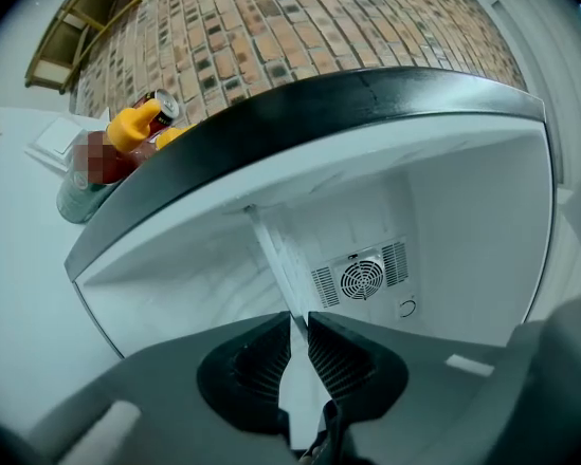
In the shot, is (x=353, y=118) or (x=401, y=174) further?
(x=401, y=174)

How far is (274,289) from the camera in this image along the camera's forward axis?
0.955 ft

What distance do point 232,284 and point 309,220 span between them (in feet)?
0.621

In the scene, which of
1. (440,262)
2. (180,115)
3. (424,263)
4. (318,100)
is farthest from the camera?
(180,115)

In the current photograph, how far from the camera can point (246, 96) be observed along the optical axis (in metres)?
0.324

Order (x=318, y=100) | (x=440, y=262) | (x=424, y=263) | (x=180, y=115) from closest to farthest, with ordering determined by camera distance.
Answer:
(x=318, y=100) < (x=440, y=262) < (x=424, y=263) < (x=180, y=115)

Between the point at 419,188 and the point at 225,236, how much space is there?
33.6 cm

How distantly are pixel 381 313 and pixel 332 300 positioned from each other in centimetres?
12.0

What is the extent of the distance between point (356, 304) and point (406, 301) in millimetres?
120

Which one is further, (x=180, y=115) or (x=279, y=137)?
(x=180, y=115)

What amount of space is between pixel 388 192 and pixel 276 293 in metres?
0.270

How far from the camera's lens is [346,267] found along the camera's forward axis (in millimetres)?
270

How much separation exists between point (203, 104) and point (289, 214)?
0.398 m

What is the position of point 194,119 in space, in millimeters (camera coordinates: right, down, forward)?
(-258, -303, 344)

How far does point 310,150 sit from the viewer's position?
0.045m

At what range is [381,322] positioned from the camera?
296 millimetres

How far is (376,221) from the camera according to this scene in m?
0.249

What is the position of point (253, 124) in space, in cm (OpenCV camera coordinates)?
(-1.1, -3.3, 4.3)

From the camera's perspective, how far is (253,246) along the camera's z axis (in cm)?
27.4

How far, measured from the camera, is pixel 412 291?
0.898ft

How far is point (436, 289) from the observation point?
226 millimetres

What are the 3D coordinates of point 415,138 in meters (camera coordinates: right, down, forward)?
(0.041, -0.032, 0.041)
